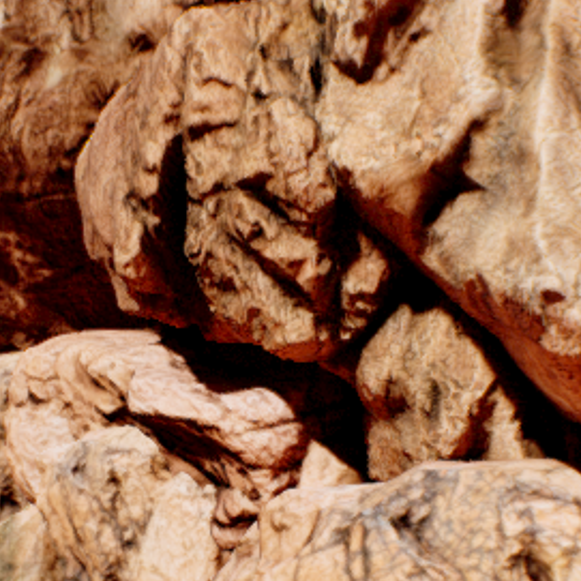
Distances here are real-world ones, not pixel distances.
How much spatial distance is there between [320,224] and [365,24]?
12.7 feet

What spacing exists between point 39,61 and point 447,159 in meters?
18.4

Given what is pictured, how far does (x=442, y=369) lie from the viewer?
15.7 metres

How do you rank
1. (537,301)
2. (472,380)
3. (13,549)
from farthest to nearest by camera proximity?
(13,549)
(472,380)
(537,301)

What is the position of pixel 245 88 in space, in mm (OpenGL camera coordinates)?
(-1142, 4390, -16648)

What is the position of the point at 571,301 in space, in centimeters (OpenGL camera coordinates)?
(407, -27, -1104)

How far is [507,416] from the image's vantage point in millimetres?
15470

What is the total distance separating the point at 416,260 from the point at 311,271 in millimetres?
2267

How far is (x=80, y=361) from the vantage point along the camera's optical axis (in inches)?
1020

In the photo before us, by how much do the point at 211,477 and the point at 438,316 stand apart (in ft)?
34.4

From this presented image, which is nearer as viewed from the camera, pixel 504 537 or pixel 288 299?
pixel 504 537

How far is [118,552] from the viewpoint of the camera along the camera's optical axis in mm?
22694

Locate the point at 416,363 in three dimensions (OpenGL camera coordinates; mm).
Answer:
(2800, -1758, -16188)

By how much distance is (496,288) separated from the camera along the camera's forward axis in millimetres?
12312

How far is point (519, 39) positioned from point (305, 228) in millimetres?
5168

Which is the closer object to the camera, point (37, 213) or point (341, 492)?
point (341, 492)

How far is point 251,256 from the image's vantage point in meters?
17.2

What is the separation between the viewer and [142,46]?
25.7 metres

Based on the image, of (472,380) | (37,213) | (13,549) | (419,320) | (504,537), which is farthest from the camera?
(37,213)

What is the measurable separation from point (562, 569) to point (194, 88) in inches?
507

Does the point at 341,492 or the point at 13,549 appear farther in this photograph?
the point at 13,549

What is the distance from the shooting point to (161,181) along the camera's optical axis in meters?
18.2

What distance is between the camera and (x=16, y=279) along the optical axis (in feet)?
101
